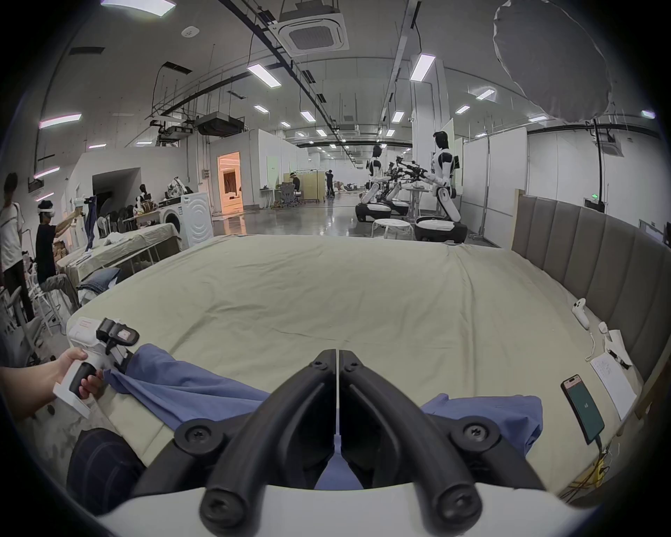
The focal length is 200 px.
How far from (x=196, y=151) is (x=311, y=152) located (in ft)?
15.515

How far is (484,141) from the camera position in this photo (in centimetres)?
232.1

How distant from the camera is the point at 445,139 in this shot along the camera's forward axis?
78.00 inches

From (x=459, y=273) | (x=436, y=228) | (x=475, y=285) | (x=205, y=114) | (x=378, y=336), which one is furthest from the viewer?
(x=205, y=114)

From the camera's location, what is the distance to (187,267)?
723mm

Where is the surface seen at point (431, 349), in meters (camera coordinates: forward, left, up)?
(0.326, -0.180, -0.150)

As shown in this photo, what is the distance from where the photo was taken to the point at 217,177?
664.8 centimetres

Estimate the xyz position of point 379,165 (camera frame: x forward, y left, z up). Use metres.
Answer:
(3.496, -0.857, 2.007)

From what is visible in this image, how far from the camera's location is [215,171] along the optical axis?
6563mm

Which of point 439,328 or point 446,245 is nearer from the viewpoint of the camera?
point 439,328

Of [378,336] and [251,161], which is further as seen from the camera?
[251,161]

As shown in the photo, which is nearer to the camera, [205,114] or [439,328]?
[439,328]

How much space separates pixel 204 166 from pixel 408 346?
29.247 feet

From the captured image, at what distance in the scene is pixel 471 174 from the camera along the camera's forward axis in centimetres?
299.3

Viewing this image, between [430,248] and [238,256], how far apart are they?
3.013 feet

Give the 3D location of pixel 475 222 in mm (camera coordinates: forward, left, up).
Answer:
(3074, -2613, 861)

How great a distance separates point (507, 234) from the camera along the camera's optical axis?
2.109m

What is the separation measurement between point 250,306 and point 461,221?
14.603 ft

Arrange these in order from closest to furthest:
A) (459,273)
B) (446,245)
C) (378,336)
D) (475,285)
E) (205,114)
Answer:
(378,336) < (475,285) < (459,273) < (446,245) < (205,114)

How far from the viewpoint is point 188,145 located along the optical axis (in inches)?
211.37

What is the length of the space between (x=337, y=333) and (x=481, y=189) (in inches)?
150.79

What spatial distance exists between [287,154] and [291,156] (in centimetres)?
21.6

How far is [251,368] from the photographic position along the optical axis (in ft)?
0.956
